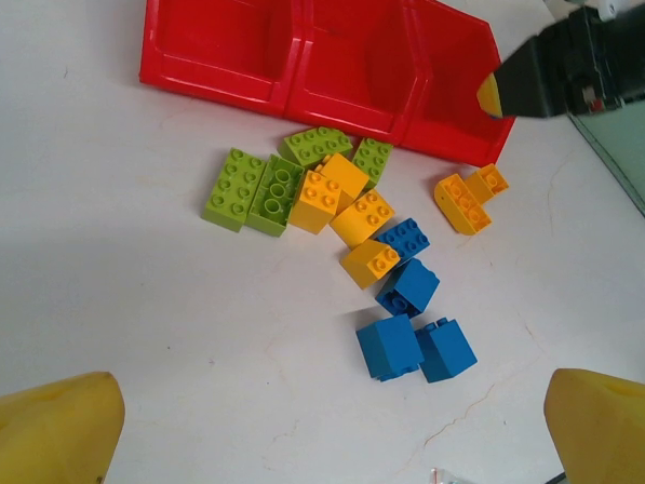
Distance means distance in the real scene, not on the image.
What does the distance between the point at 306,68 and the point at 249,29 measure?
0.400 ft

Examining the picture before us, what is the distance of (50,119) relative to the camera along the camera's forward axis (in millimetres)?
314

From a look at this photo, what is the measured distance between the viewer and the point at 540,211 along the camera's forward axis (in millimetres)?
510

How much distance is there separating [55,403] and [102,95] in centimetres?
32.8

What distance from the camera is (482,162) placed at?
1.491 ft

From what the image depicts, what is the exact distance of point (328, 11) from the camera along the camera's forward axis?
1.529ft

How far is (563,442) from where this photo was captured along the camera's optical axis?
0.09 metres

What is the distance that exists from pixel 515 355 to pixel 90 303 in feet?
1.20

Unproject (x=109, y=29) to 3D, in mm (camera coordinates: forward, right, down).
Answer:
(368, -187, -187)

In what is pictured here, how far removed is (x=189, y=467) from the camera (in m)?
0.26

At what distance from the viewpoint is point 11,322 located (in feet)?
0.84

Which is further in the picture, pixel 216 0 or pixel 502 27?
pixel 502 27

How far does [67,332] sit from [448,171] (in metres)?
0.39

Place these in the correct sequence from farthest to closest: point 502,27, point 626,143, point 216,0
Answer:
point 502,27 > point 626,143 > point 216,0

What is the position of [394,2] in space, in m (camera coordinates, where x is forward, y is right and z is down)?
(0.449, 0.078, -0.257)

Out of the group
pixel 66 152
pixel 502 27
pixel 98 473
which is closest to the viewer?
pixel 98 473

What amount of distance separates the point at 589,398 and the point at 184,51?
41.0cm

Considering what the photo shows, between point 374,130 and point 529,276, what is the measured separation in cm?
23.1

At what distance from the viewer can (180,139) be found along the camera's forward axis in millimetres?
351

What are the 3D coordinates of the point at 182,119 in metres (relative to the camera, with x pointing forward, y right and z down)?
(0.360, -0.120, -0.104)

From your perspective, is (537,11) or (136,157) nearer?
(136,157)

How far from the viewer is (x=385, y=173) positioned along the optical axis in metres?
0.43

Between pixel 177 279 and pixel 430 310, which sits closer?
pixel 177 279
